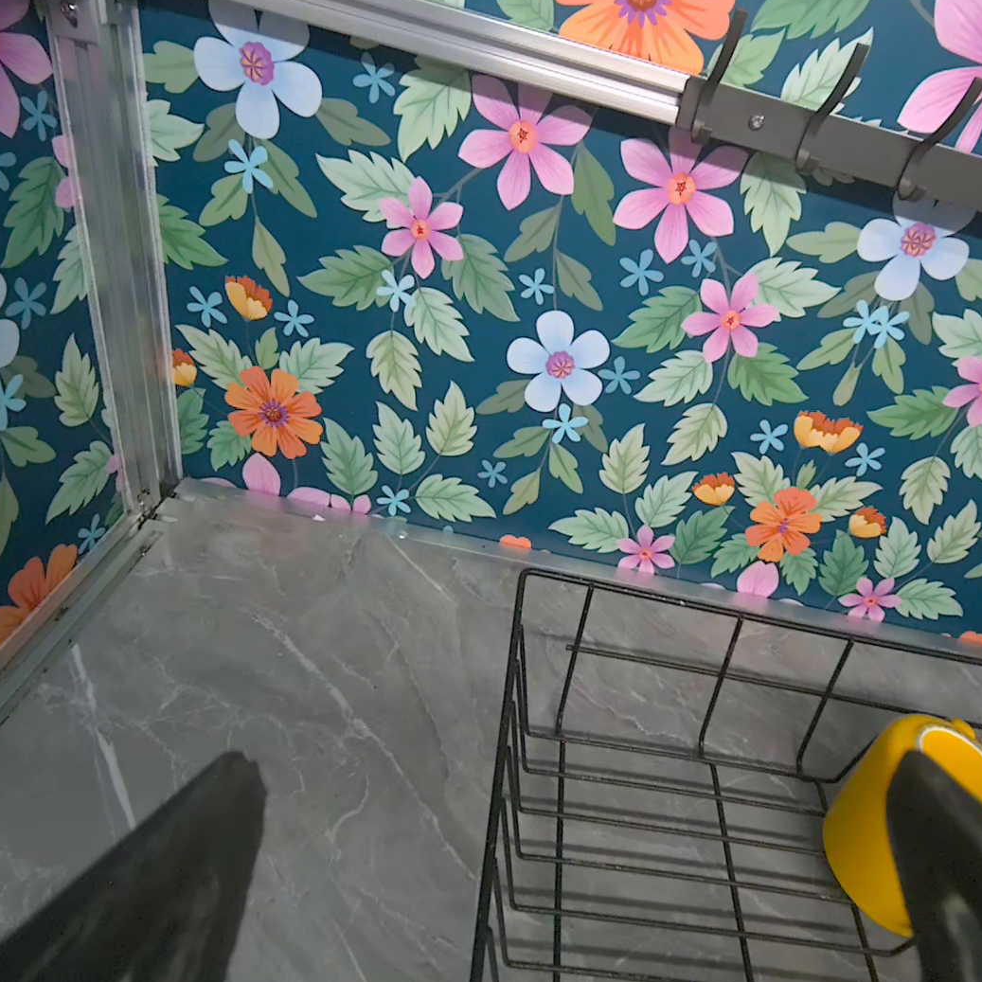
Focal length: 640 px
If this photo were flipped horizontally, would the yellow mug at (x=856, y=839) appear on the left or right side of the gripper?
left
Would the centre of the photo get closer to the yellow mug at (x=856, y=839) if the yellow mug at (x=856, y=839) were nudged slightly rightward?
no
